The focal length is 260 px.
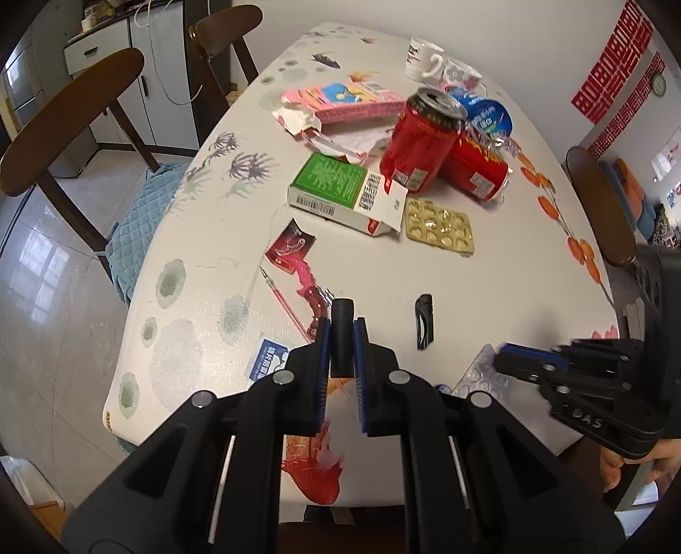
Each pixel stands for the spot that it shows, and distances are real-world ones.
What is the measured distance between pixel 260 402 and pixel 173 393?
0.496 ft

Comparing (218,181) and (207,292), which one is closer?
(207,292)

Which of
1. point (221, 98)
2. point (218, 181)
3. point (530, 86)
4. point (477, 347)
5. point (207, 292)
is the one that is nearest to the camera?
point (207, 292)

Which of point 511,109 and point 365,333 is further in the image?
point 511,109

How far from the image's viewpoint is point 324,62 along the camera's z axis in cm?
44.2

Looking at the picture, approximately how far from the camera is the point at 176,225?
0.711ft

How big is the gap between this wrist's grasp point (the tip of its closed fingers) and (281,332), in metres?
0.082

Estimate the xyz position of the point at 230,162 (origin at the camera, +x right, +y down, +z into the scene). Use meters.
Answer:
(-0.127, -0.118, 0.263)

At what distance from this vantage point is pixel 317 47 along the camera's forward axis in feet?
1.624

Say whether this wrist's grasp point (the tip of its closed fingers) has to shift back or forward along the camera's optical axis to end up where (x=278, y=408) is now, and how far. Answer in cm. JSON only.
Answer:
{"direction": "back", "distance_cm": 6.4}

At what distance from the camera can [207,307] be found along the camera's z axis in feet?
0.628

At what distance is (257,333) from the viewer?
0.192m

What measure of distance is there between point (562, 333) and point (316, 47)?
30.70 inches

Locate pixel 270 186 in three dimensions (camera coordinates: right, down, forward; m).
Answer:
(-0.074, -0.082, 0.256)

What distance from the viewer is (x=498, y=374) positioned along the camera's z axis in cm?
21.2

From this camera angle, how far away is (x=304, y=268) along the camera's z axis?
223mm

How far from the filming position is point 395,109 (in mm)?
327

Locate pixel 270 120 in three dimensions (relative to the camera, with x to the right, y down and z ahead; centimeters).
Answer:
(-9.7, -19.7, 30.9)

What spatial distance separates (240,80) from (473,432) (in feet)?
5.147

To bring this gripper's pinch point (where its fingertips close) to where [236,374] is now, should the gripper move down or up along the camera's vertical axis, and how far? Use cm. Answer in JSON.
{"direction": "down", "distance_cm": 4.7}

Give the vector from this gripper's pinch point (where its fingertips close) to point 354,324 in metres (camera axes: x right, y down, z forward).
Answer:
(0.006, -0.009, -0.015)

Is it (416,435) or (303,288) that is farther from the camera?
(303,288)

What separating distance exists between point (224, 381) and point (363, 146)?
0.277 metres

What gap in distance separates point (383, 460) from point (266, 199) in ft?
0.847

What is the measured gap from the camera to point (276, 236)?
0.232 meters

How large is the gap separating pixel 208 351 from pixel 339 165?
21.2cm

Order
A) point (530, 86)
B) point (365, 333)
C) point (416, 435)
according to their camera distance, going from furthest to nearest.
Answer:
point (530, 86)
point (365, 333)
point (416, 435)
